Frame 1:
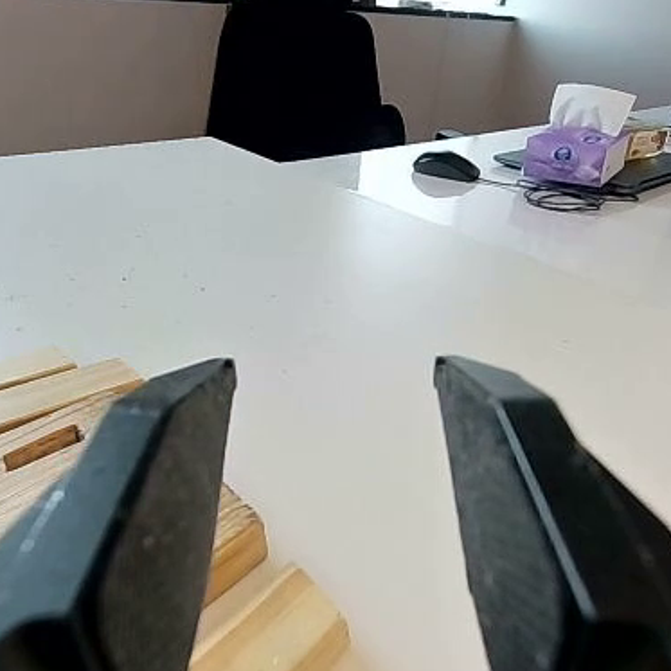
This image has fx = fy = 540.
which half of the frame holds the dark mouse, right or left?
right
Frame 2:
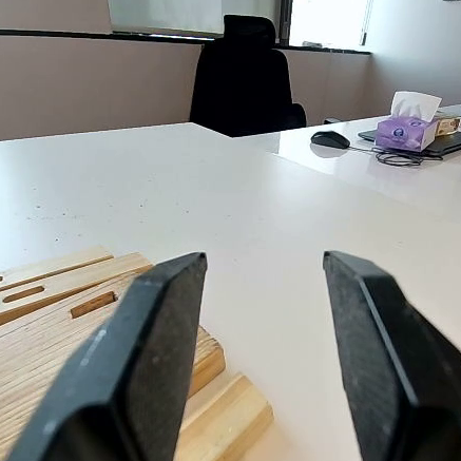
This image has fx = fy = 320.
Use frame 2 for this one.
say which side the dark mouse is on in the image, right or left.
right
